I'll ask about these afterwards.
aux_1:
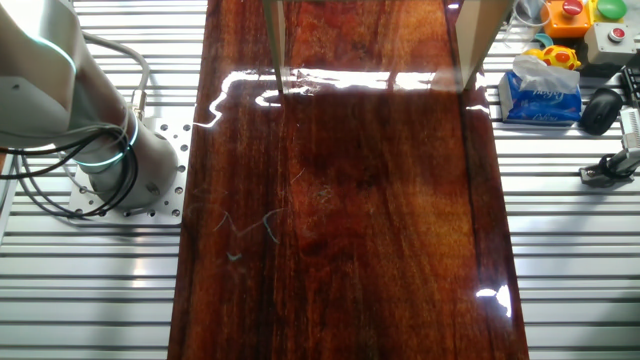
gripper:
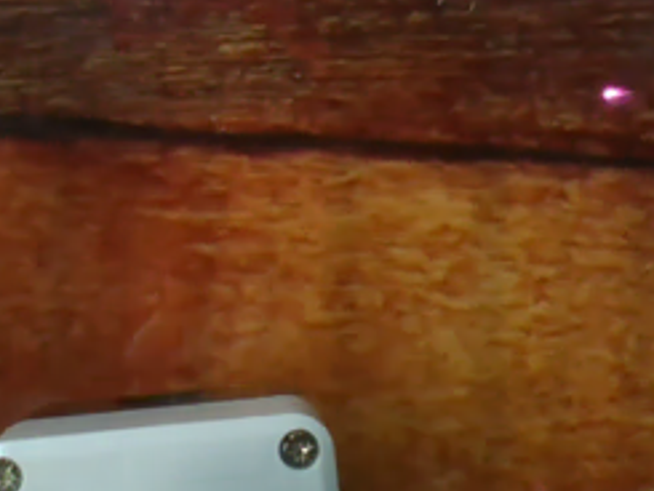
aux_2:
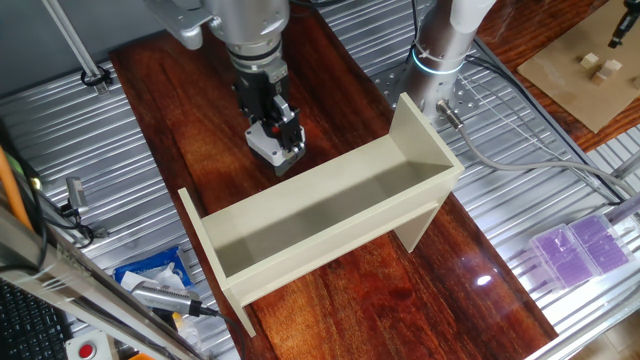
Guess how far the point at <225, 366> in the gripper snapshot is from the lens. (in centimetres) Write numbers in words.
thirty-three centimetres
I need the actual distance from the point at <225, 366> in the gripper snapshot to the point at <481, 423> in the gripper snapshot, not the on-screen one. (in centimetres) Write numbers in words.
seven centimetres
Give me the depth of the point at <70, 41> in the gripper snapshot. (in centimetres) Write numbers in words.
thirty-three centimetres
